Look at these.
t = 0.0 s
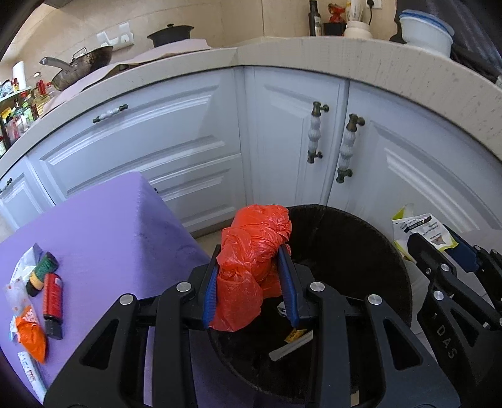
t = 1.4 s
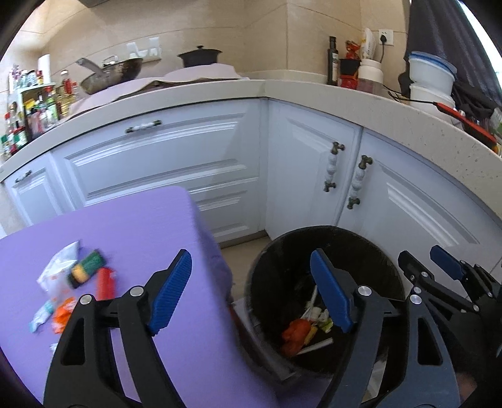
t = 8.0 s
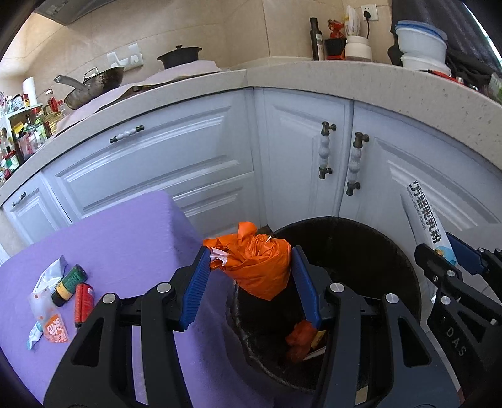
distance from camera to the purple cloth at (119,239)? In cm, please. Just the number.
22.0
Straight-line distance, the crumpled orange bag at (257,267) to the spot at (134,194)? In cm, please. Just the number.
63.0
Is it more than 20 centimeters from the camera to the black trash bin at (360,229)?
Yes
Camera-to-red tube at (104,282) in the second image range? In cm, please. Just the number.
14.8
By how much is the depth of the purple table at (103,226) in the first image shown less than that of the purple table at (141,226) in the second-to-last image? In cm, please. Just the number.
6.8
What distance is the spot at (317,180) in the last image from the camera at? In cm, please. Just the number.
42.5
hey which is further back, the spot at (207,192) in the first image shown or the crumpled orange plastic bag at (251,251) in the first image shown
spot at (207,192) in the first image shown
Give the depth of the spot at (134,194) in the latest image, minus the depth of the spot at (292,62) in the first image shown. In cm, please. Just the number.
30.5
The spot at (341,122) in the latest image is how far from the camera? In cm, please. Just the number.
29.2
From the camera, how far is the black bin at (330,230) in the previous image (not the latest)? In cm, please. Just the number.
34.4
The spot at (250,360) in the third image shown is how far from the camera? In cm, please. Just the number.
15.7
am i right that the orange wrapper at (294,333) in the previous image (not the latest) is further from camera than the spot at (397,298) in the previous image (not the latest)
Yes
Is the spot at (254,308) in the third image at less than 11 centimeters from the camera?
No
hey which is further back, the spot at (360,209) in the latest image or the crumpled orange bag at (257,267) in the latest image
spot at (360,209) in the latest image
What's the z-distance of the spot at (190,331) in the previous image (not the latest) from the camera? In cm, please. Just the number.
13.9
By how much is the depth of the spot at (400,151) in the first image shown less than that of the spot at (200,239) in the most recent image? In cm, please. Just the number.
16.6
